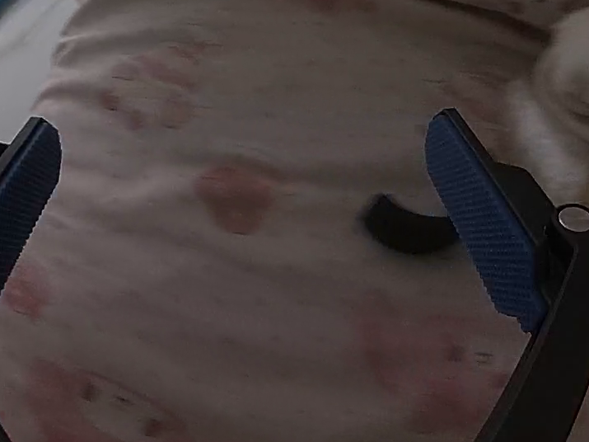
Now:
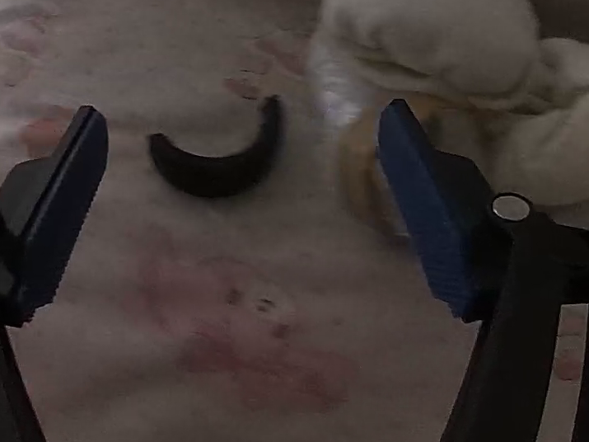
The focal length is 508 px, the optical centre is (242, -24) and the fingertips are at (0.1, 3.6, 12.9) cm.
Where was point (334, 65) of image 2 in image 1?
[544, 118]
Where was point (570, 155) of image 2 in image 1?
out of view
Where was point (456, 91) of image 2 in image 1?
out of view
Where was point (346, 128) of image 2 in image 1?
[579, 186]
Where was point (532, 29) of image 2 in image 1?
out of view
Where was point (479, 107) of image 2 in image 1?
out of view
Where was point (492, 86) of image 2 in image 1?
out of view
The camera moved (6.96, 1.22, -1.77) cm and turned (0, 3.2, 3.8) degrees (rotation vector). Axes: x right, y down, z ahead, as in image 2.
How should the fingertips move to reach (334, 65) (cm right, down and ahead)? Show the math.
Match in image 1: (544, 118)
Lens distortion: too large to triangulate
Depth by eye ≈ 17.5 cm
Right of the camera = (x - centre x) * depth / focal length = (334 - 242) * 17.5 / 508 = 3.2 cm
Down from the camera = (y - centre y) * depth / focal length = (65 - (-24)) * 17.5 / 508 = 3.1 cm
From the fingertips = (right, down, depth) - fingertips = (3.2, 3.1, 17.5) - (0.1, 3.6, 12.9) = (3.1, -0.5, 4.6) cm
Between the fingers? no
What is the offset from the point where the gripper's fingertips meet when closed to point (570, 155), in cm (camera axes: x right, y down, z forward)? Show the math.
Match in image 1: out of view, so can't triangulate
Depth by eye ≈ 11.9 cm
Right of the camera ≈ 9.6 cm
Down from the camera ≈ 5.2 cm
From the fingertips = (right, down, depth) - fingertips = (9.6, 5.2, 11.9) - (0.1, 3.6, 12.9) = (9.5, 1.6, -1.0) cm
Between the fingers? no
